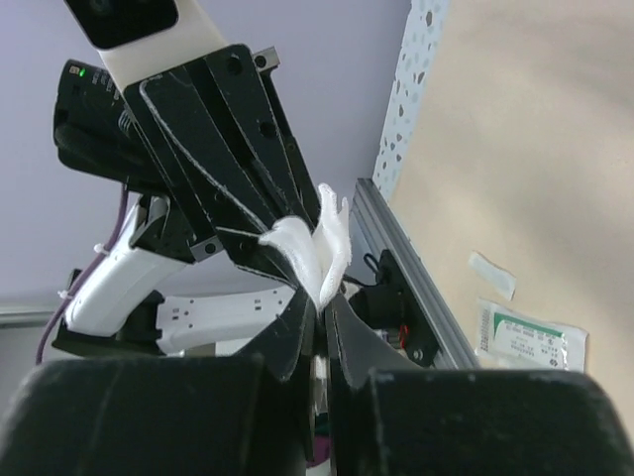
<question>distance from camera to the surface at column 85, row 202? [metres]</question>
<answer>0.655 m from the camera.</answer>
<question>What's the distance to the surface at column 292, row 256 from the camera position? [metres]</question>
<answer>Close to 0.138 m.</answer>
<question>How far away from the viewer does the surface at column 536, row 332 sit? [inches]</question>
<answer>The depth is 12.6 in.</answer>
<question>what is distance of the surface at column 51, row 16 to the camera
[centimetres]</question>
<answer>About 49.5 cm.</answer>
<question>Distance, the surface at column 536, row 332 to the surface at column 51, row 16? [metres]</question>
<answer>That's roughly 0.664 m.</answer>
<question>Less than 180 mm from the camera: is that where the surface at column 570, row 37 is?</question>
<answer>no</answer>
